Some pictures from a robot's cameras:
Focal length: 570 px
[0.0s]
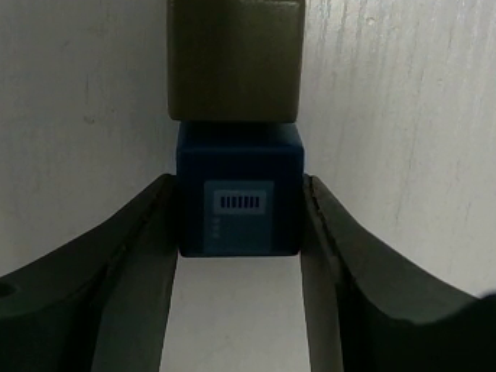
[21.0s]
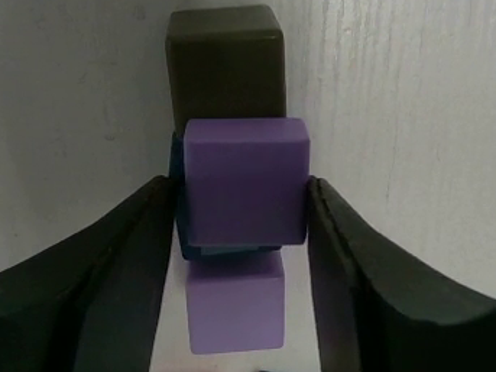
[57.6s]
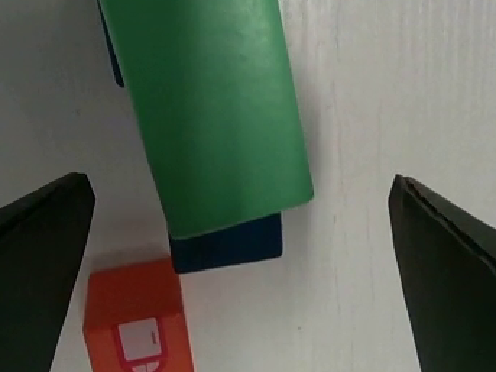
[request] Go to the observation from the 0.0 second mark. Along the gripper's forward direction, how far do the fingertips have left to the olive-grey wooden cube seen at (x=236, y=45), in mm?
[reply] 8
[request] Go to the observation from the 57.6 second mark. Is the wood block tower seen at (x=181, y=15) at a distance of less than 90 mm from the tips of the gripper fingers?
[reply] yes
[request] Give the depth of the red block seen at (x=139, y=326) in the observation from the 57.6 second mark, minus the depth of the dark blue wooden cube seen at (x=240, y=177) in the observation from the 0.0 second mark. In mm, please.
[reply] 36
